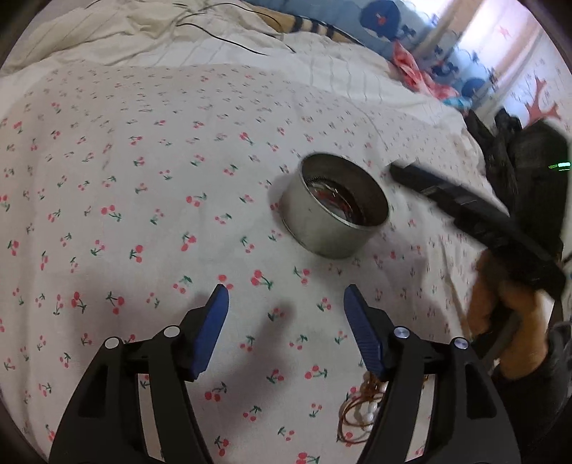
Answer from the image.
From the camera, how far is the surface at (423, 280), in cm? A rough figure will do. 22
From the camera, how far is the surface at (391, 298), in cm? A rough figure will do. 19
From the camera, how far is the surface at (249, 213), in cm? A rough figure will do. 19
From the camera, how far is the surface at (340, 126), in cm? A rough figure will do. 34
From the camera, how far is the surface at (278, 283), in cm? A rough figure will do. 17
From the camera, how far is the surface at (311, 364), in cm? A rough figure will do. 15
Tell me the distance from the viewpoint to the surface at (230, 280). (Unit: cm) A rough figure will do. 16
